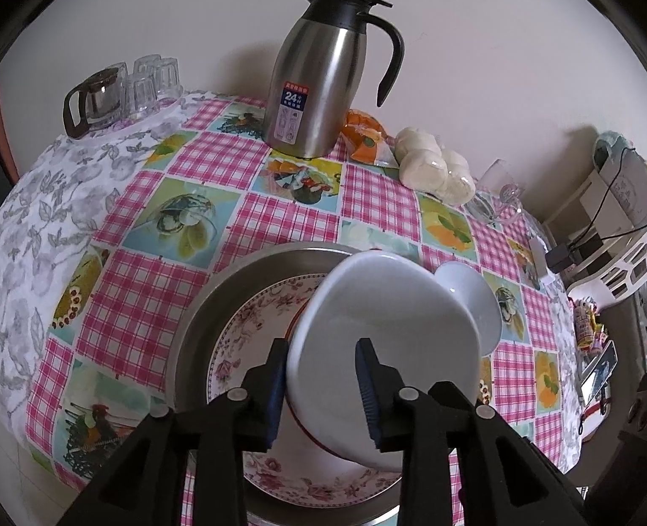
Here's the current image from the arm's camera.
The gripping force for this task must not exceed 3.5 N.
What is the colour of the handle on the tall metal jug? The handle of the jug is black.
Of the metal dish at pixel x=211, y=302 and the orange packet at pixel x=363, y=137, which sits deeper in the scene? the orange packet
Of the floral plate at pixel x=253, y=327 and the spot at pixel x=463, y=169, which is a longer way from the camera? the spot at pixel x=463, y=169
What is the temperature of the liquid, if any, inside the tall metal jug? It cannot be determined from the photo.
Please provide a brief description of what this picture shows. A black gripper is positioned over a table with a patterned cloth, on which bowls and a floral plate rest in a round metal basin, with a metal jug, glasses and other items placed behind them.
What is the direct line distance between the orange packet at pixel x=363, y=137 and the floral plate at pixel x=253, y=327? ~34.3cm
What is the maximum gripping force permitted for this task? The maximum permitted gripping force is 3.5 N.
